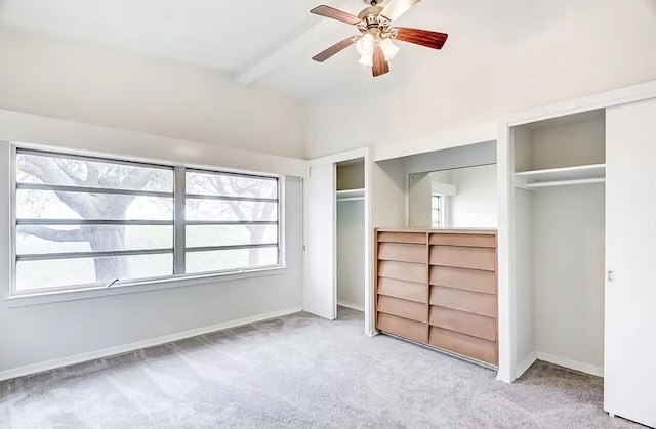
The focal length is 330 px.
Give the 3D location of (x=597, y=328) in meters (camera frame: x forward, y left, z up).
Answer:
(2.87, -2.32, -0.98)

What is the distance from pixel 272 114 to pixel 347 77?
122cm

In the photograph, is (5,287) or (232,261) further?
(232,261)

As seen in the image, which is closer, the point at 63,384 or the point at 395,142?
the point at 63,384

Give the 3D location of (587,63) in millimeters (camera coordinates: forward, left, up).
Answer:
(2477, -1929, 1119)

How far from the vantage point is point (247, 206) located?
4.50 meters

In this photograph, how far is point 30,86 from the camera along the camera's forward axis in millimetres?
3000

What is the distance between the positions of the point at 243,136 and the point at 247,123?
0.19 metres

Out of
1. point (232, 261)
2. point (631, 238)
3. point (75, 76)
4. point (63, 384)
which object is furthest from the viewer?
point (232, 261)

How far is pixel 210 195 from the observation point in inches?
164

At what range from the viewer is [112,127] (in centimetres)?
335

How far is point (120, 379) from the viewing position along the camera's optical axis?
2.81 m

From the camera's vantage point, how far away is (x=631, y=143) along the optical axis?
7.15ft

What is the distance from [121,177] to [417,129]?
10.4 feet

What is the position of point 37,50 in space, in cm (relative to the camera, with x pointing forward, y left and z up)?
(304, 265, 149)

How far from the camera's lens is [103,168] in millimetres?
3404

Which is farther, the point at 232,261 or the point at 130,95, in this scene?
the point at 232,261

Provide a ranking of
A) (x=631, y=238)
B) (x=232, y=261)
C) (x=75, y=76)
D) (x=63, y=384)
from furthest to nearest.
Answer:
(x=232, y=261), (x=75, y=76), (x=63, y=384), (x=631, y=238)

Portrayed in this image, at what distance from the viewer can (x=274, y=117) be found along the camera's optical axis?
4703mm

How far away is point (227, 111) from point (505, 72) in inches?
123

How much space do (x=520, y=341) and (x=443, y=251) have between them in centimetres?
100

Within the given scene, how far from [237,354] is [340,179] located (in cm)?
289

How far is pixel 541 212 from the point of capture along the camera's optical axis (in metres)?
3.17
